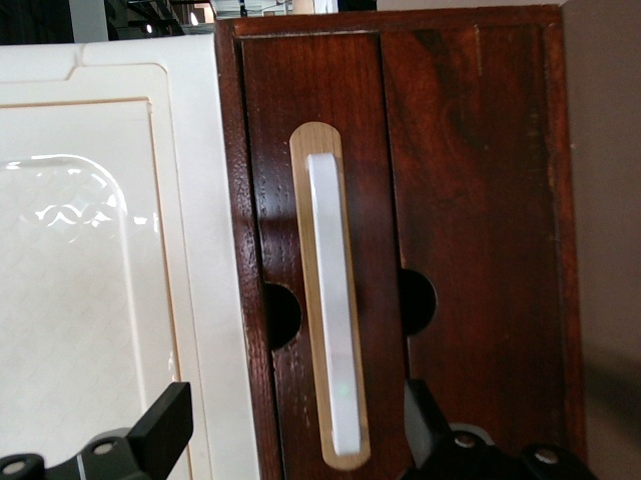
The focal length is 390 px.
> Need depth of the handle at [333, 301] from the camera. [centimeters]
approximately 20.1cm
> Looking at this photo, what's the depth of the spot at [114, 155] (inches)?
approximately 8.7in
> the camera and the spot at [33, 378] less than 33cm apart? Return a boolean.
true
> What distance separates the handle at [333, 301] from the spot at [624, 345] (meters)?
approximately 0.158m
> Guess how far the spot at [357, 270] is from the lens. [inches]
approximately 9.1in
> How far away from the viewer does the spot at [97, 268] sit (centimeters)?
approximately 22.5cm
